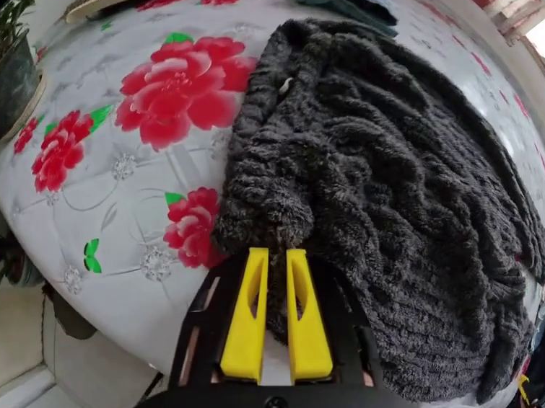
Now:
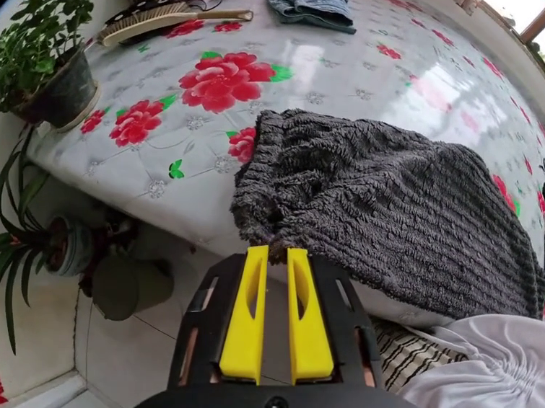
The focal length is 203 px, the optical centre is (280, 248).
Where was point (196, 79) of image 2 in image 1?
[144, 79]
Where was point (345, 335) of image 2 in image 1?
on the gripper
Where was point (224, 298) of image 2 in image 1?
on the gripper
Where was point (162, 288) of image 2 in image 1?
hidden
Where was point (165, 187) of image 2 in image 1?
[82, 281]
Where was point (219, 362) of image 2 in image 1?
on the gripper
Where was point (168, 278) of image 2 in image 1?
hidden
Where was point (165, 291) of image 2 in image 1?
hidden
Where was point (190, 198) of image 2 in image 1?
[113, 309]
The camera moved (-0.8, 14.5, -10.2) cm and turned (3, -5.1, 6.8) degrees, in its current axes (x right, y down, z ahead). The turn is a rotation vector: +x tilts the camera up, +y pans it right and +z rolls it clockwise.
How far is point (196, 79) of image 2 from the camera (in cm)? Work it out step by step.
Match in image 1: (144, 79)
Lens distortion: too large to triangulate
Depth ≈ 27.6 cm
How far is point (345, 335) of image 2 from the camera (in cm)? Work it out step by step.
Match in image 1: it moves with the camera, so can't triangulate
Depth ≈ 7.1 cm
